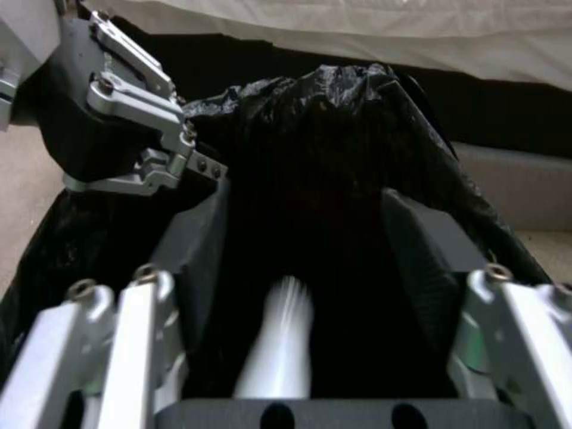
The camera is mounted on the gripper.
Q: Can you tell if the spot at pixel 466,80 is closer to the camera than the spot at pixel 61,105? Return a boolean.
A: false
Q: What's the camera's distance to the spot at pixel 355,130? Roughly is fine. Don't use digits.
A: fifteen centimetres
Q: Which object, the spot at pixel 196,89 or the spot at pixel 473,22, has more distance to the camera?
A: the spot at pixel 196,89
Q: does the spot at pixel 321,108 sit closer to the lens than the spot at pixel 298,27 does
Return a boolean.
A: true
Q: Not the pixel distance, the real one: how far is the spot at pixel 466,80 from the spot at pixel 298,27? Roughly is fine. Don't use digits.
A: forty-one centimetres
